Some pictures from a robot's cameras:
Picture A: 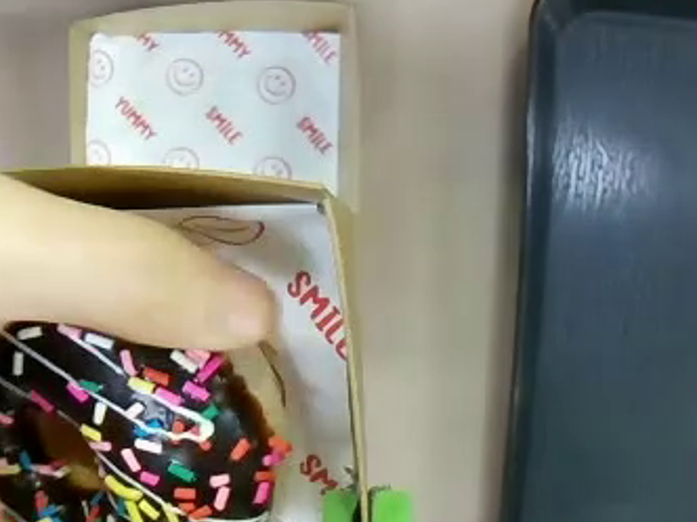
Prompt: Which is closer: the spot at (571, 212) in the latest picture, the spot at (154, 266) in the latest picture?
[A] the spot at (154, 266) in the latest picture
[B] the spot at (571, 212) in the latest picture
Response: [A] the spot at (154, 266) in the latest picture

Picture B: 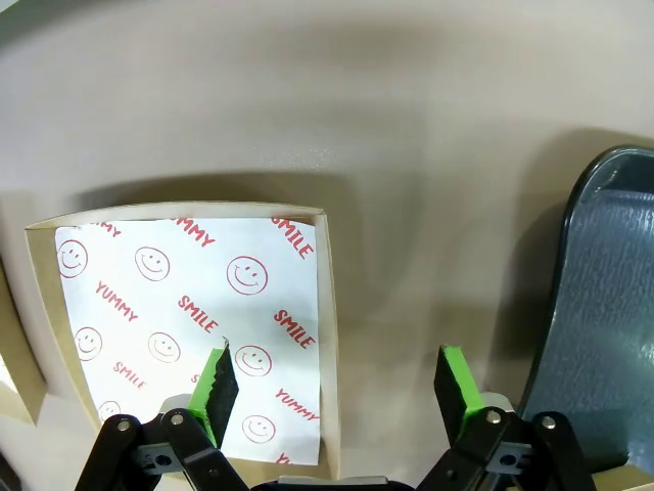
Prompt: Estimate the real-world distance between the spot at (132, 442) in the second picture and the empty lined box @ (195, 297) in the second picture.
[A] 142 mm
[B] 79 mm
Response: [B] 79 mm

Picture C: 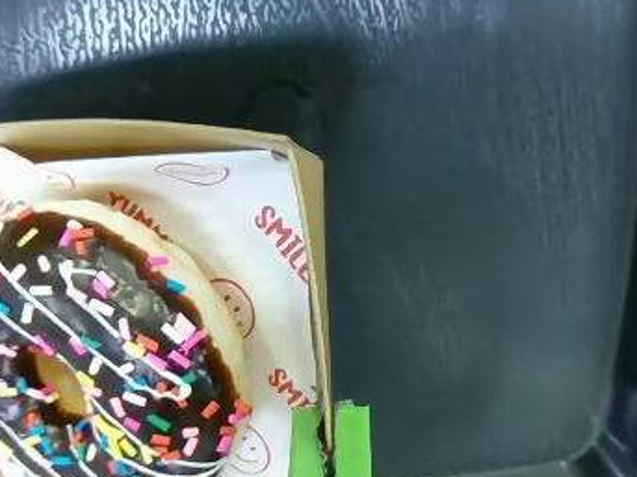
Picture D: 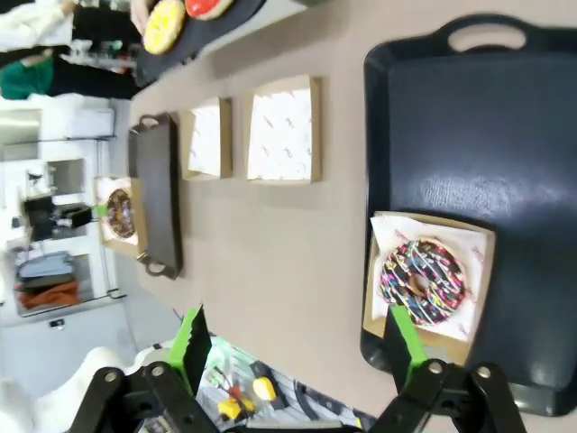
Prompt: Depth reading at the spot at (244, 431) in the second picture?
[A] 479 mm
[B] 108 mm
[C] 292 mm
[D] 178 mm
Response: [D] 178 mm

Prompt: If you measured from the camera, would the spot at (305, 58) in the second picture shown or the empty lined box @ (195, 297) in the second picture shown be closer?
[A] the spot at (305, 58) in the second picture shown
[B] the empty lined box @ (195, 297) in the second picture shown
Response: [A] the spot at (305, 58) in the second picture shown

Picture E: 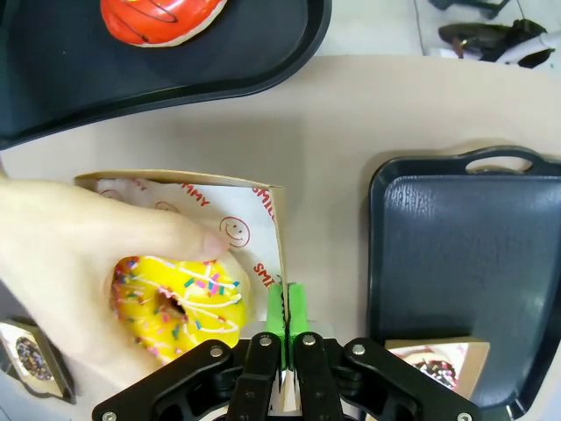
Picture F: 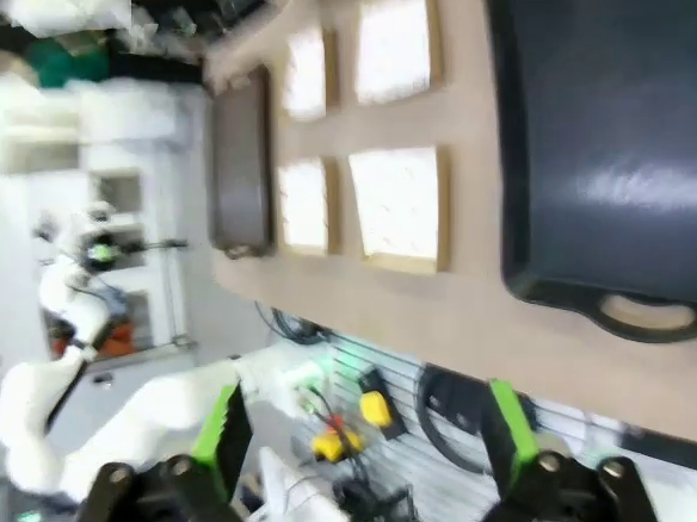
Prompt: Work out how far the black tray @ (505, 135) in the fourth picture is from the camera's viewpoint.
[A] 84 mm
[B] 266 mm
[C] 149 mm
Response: [B] 266 mm

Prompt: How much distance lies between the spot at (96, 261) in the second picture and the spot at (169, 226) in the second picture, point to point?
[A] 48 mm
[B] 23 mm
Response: [A] 48 mm

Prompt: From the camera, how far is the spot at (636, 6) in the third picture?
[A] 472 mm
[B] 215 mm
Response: [B] 215 mm

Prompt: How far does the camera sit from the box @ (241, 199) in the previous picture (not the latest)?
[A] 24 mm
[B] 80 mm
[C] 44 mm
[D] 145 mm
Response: [D] 145 mm

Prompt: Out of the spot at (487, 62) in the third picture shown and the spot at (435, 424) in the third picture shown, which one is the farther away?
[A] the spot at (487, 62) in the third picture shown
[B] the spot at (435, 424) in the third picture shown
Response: [B] the spot at (435, 424) in the third picture shown

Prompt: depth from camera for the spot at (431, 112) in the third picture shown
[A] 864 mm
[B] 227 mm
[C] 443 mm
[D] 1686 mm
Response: [B] 227 mm

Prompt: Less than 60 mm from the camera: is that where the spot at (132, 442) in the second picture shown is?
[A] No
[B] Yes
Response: [A] No

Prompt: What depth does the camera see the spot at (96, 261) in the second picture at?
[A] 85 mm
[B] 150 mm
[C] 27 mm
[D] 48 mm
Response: [B] 150 mm

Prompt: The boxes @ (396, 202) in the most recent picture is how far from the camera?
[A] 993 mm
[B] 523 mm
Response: [B] 523 mm

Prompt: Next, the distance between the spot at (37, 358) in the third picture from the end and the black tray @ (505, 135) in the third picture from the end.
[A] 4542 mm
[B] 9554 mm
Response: [A] 4542 mm

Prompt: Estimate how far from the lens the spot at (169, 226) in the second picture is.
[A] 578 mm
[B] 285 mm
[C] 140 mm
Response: [C] 140 mm

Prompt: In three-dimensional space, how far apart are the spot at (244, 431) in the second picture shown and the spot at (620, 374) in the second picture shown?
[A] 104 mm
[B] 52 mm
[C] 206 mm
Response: [C] 206 mm

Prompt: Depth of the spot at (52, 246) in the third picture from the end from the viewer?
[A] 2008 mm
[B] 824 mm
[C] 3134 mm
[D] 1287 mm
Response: [C] 3134 mm

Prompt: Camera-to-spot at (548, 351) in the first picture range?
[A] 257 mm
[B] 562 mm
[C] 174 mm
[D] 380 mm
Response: [D] 380 mm

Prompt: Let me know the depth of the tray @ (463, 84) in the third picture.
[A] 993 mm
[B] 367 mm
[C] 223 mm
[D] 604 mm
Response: [C] 223 mm

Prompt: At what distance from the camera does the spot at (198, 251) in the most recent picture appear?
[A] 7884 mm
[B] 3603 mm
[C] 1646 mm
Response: [B] 3603 mm

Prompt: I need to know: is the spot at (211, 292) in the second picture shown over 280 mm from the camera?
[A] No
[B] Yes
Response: [A] No

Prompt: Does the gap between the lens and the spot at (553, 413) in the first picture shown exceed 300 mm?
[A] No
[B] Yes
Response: [B] Yes

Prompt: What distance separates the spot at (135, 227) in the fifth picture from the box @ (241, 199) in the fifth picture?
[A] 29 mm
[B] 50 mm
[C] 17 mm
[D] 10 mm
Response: [B] 50 mm

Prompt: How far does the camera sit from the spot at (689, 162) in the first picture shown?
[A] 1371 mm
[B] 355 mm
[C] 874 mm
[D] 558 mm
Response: [B] 355 mm

